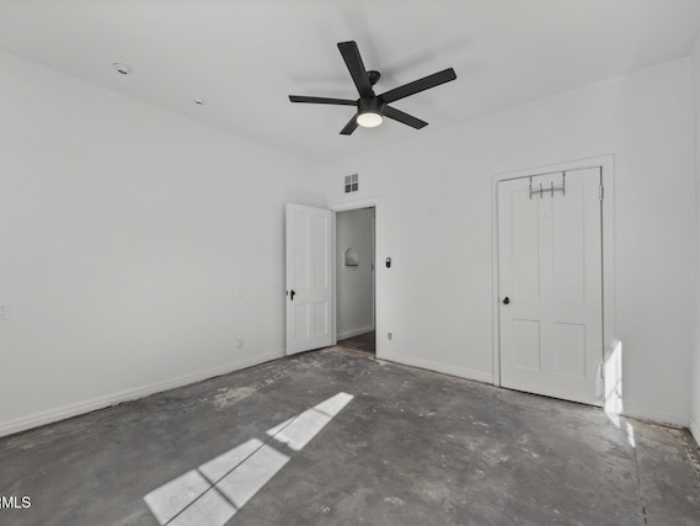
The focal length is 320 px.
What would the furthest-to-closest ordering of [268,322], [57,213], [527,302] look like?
[268,322] → [527,302] → [57,213]

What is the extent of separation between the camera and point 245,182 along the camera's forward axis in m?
4.28

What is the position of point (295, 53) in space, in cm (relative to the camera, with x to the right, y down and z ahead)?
(-44, -168, 258)

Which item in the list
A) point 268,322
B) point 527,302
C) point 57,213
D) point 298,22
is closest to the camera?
point 298,22

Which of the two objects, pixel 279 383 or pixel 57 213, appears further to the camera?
pixel 279 383

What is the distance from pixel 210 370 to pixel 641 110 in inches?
198

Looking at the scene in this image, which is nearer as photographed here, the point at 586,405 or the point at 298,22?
the point at 298,22

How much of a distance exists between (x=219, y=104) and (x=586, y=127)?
3.64m

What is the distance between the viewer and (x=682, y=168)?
2778 mm

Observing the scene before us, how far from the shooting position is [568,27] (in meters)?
2.40

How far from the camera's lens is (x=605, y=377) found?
10.0 feet

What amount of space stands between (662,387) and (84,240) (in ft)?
17.1

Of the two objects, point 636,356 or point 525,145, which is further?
point 525,145

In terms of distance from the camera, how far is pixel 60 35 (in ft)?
7.64

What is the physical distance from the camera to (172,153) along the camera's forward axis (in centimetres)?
354

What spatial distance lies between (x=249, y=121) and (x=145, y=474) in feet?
11.5

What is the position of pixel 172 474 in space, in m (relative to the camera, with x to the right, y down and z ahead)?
(-1.15, 1.36, 2.04)

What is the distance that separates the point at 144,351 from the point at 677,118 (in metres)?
5.29

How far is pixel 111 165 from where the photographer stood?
10.1ft

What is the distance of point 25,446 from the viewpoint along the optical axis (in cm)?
232

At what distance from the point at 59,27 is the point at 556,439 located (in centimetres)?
478

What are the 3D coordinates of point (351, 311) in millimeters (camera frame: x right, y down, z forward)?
(0, 901, 6123)

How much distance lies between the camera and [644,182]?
2923 millimetres
